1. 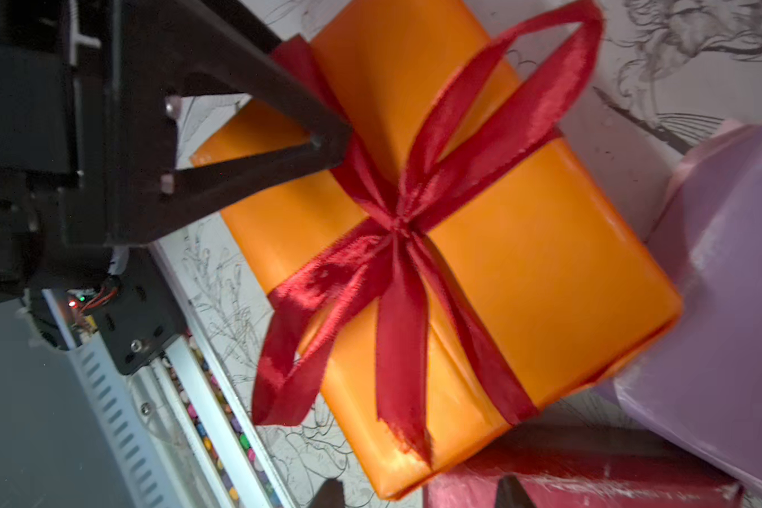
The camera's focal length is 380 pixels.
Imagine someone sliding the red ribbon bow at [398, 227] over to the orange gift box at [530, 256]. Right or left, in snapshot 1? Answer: right
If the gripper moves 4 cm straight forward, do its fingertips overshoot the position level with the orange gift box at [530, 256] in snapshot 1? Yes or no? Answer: no
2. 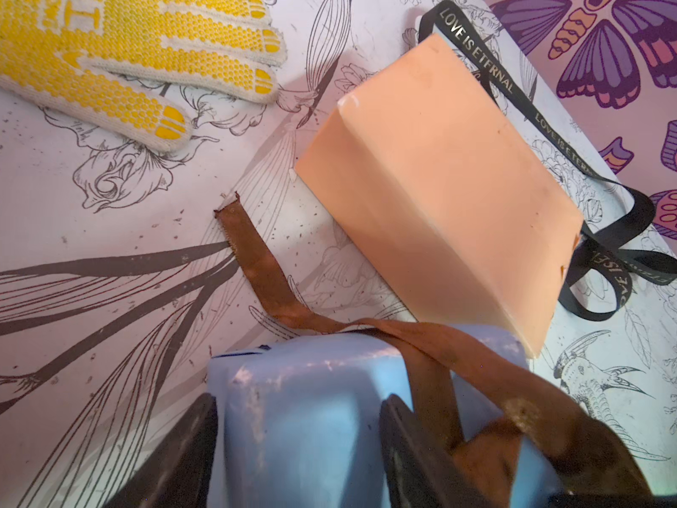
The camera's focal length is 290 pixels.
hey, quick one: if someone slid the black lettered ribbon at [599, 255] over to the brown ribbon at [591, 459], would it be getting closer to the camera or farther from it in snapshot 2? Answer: closer
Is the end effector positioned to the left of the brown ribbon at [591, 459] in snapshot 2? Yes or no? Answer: yes
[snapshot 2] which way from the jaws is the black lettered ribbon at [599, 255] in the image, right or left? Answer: right
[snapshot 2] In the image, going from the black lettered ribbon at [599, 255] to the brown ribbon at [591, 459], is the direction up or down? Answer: down
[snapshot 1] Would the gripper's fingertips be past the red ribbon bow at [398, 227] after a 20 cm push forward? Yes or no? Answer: yes
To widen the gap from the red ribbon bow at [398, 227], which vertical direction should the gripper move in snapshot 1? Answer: down
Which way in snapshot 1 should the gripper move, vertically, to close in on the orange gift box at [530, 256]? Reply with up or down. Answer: up
